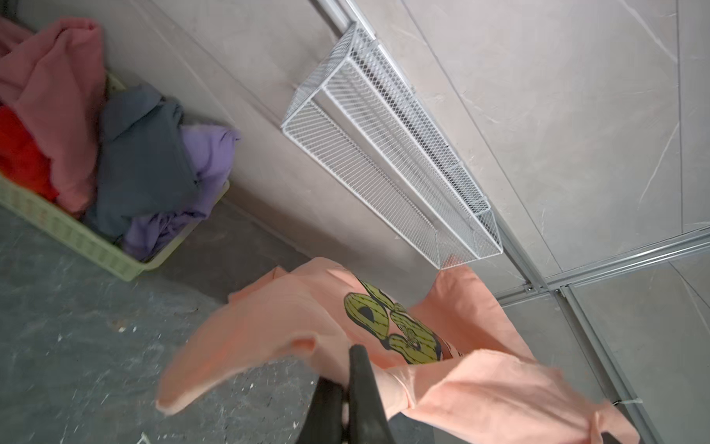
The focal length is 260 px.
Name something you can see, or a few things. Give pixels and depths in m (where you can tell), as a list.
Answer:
- pale green lattice basket (57, 229): 0.321 m
- green-yellow graphic (390, 328)

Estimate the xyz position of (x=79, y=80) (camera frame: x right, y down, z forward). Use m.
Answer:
(-0.353, -0.170, 0.320)

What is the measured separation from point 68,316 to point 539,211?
844mm

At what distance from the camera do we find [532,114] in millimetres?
451

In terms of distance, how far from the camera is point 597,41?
374mm

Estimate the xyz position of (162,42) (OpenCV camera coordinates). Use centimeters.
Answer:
(-30.2, -26.1, 39.2)

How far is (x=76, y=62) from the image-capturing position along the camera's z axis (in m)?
0.316

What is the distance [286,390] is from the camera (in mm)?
496

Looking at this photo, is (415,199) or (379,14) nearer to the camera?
(379,14)

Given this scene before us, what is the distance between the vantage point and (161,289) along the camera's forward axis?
16.09 inches

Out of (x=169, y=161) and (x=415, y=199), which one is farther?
(x=415, y=199)

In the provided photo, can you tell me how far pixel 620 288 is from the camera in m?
0.700

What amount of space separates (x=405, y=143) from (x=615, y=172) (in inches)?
17.11

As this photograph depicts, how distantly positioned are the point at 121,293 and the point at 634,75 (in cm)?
81.9

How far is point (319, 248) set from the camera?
737 mm

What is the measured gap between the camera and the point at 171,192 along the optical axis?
0.359m

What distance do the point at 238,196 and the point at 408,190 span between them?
1.263ft

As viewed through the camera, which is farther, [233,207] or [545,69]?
[233,207]
